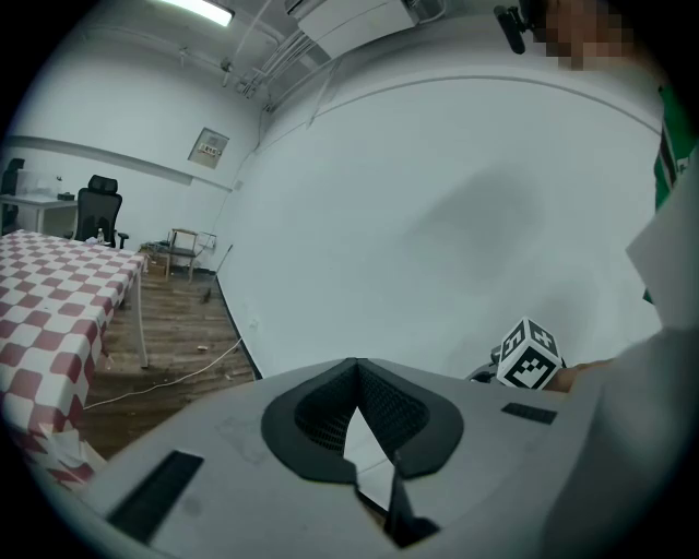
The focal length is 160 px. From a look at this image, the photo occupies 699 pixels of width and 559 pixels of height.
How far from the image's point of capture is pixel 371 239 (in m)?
0.61

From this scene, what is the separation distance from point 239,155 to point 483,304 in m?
3.39

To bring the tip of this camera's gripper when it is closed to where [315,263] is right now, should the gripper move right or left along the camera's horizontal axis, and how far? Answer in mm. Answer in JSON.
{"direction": "left", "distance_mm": 192}

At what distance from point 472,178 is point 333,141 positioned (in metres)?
0.87

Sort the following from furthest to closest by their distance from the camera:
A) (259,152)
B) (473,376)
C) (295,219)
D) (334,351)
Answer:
(259,152) > (295,219) > (334,351) > (473,376)

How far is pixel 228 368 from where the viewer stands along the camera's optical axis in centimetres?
99.5

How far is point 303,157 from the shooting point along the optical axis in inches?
41.30

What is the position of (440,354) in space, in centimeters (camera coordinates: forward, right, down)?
(42.0, 25.3, 21.9)

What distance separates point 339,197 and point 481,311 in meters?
0.74

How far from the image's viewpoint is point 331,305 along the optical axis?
691 millimetres

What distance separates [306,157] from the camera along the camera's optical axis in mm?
1023

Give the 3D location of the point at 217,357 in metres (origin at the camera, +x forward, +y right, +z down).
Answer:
(1.030, -1.082, 0.635)

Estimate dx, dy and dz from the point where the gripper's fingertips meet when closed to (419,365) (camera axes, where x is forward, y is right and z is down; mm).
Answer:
(339, 195, 211)

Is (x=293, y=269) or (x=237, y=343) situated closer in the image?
(x=293, y=269)

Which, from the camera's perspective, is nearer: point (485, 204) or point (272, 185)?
point (485, 204)

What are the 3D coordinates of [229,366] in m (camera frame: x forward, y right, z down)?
(1.019, -0.956, 0.683)

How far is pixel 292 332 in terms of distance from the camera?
2.743 ft

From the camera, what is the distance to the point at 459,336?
1.309 feet

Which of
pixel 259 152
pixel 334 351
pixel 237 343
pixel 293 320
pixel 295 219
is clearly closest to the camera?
pixel 334 351

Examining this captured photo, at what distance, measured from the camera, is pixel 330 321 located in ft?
2.24

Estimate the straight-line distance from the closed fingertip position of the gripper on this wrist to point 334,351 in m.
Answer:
0.60

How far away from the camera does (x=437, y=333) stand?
436 millimetres

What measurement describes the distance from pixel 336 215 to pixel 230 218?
88.93 inches

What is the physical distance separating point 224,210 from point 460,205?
310.4 centimetres

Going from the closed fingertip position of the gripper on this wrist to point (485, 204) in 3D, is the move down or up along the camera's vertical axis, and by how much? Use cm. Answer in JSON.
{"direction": "up", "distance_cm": 27.3}

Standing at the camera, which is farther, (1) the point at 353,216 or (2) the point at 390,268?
(1) the point at 353,216

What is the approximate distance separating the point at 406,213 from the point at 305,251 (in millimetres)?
544
